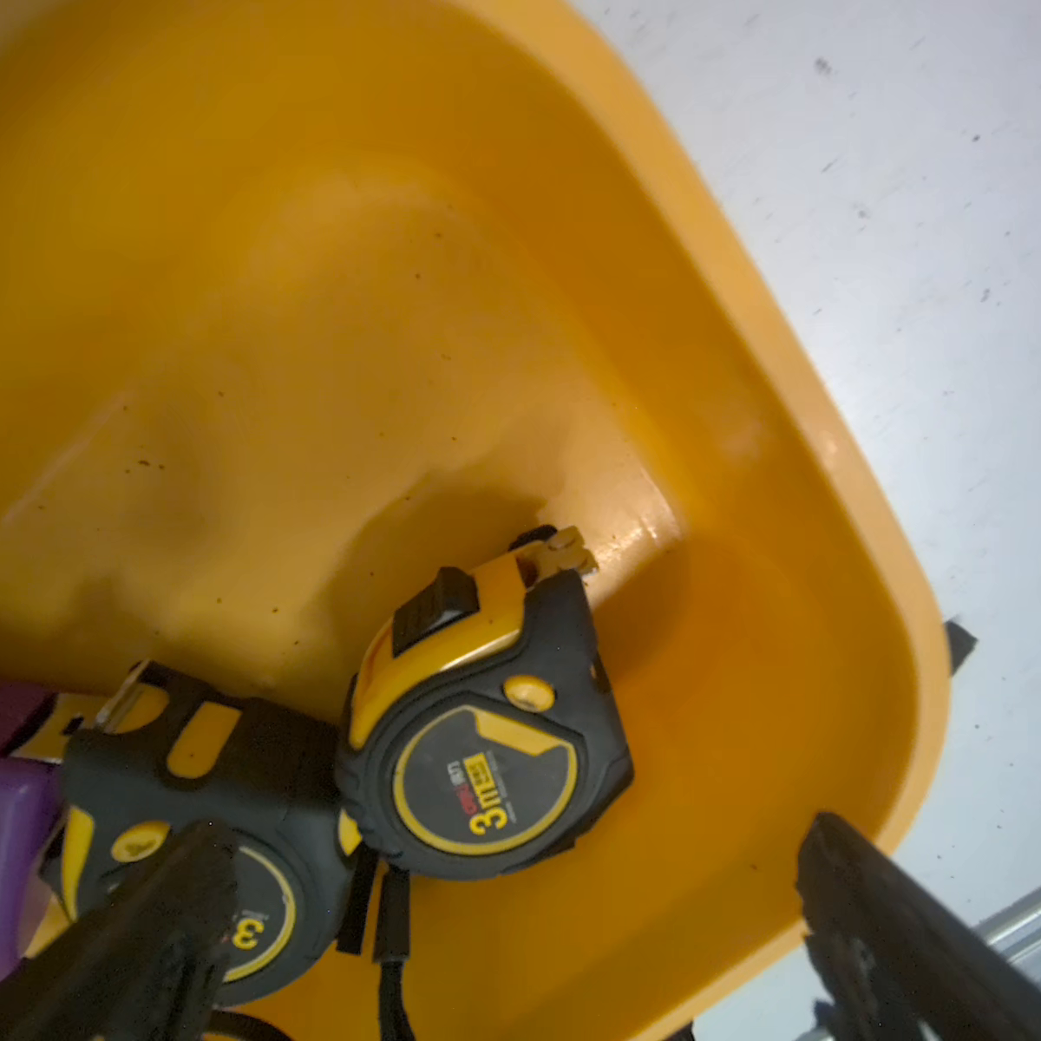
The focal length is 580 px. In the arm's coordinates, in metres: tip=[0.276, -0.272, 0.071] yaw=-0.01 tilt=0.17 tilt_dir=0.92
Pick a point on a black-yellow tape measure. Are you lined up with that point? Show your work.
Black-yellow tape measure: pixel (484, 761)
Where the gripper would land: (505, 738)
Offset right in the image ≈ -0.004 m
Offset up in the image ≈ -0.005 m
Image right, in the arm's axes = (cos(yaw), sin(yaw)) = (cos(-0.01), sin(-0.01)) = (1.000, -0.010)
Image up, in the arm's axes = (-sin(yaw), cos(yaw)) = (0.010, 1.000)
Move = offset right · image right + offset up · image up = -0.004 · (1.000, -0.010) + (-0.005) · (0.010, 1.000) = (-0.004, -0.005) m
Target = tip + move = (0.276, -0.272) + (-0.004, -0.005) = (0.272, -0.277) m
Distance to move = √((-0.004)² + (-0.005)²) = 0.006 m
Lined up (within 0.02 m)? 0.006 < 0.02, so yes
